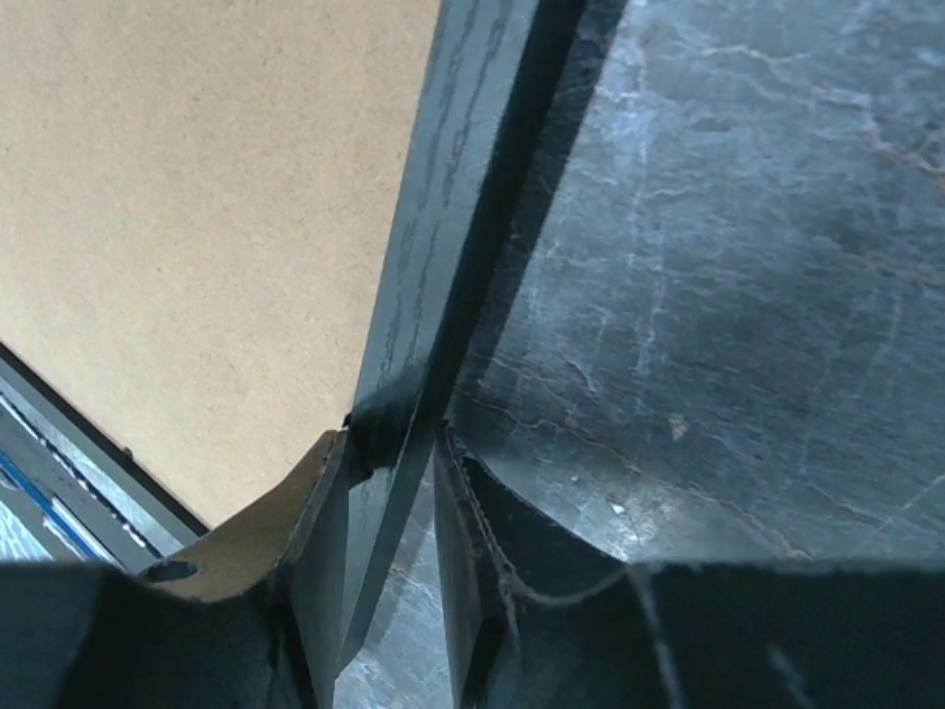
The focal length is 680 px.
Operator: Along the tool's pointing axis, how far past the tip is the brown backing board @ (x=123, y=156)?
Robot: 2.6 in
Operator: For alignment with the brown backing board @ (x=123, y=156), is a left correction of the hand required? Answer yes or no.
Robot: yes
